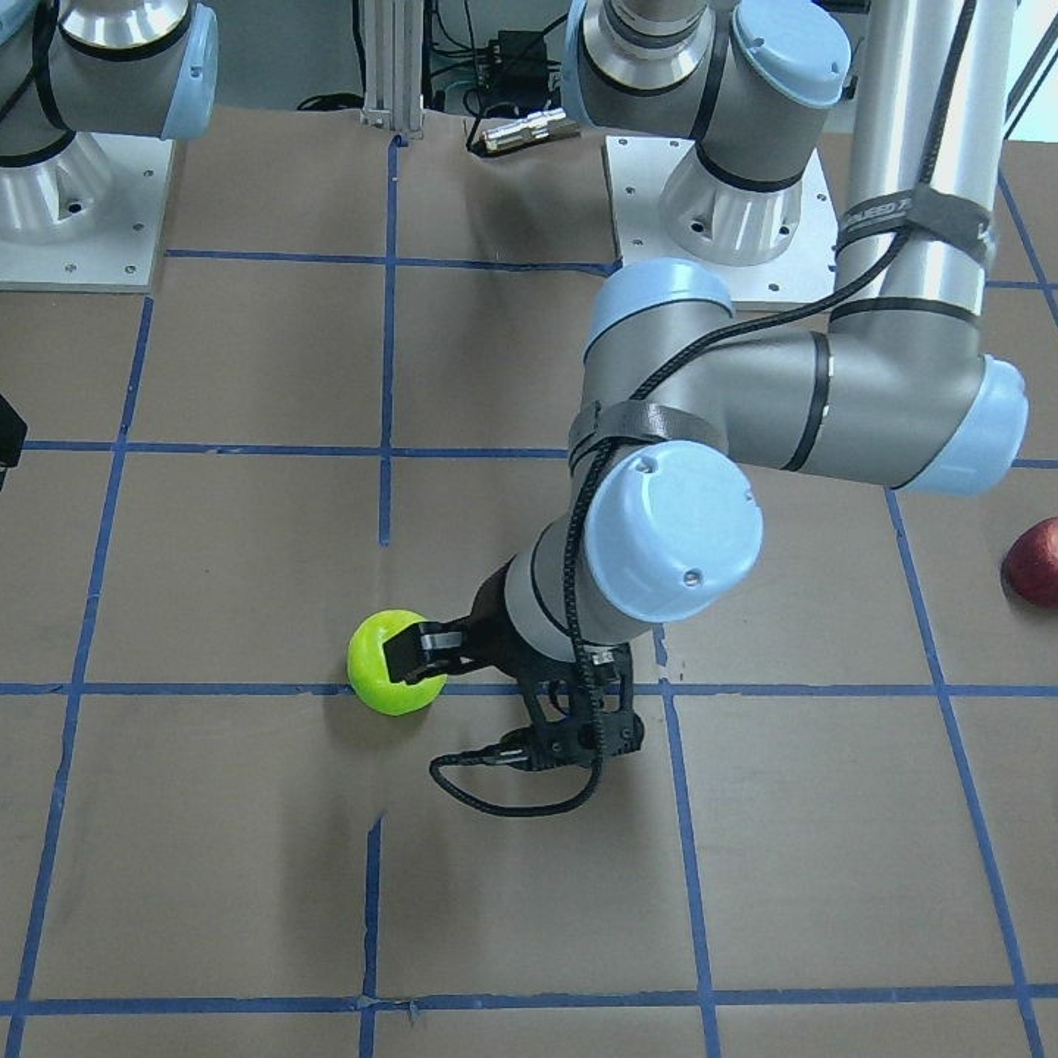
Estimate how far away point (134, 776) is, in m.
0.806
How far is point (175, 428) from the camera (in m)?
0.980
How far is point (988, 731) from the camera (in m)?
0.861
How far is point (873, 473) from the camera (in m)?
0.533
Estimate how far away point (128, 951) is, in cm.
74.4
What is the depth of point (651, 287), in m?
0.520
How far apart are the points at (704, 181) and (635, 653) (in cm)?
50.7
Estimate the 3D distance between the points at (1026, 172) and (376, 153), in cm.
77.0
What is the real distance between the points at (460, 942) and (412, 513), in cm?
37.3
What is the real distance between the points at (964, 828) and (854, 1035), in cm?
19.2
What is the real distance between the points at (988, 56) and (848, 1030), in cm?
64.1
